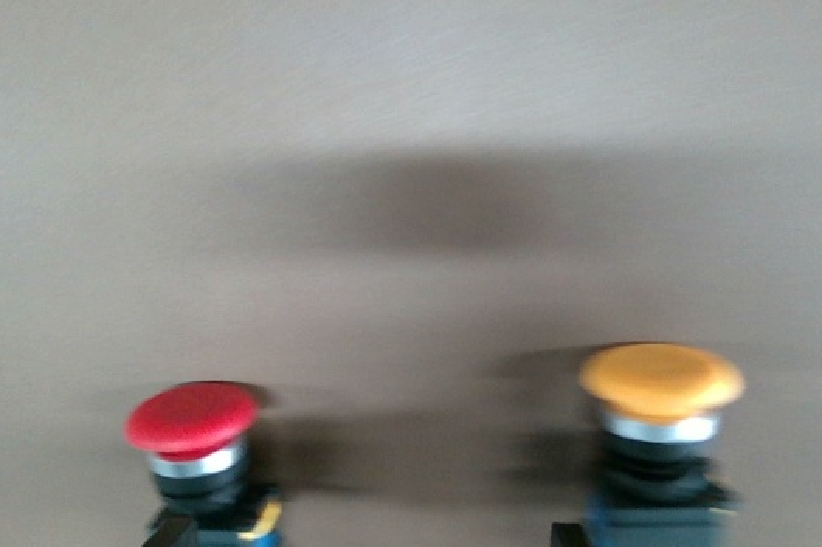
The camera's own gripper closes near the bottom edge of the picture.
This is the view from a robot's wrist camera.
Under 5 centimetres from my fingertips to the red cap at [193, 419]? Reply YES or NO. NO
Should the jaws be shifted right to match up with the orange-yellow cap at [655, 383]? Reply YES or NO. YES
